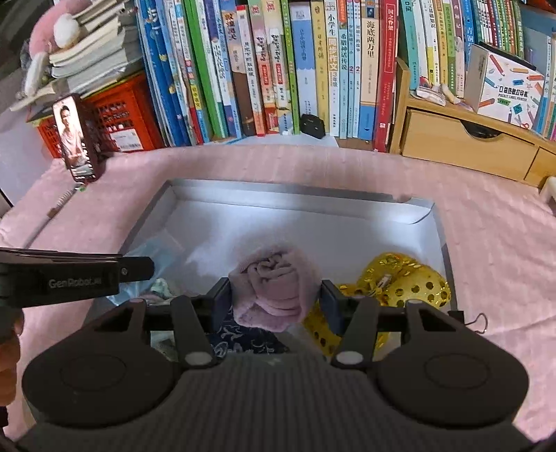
Report the depth value at the surface at (473,72). Round it.
Answer: about 24cm
The surface at (307,144) is how far from the camera? Round it.
Answer: about 38cm
Relative to the camera, is the surface at (197,113) nearer than the surface at (345,261)? True or false?
Answer: false
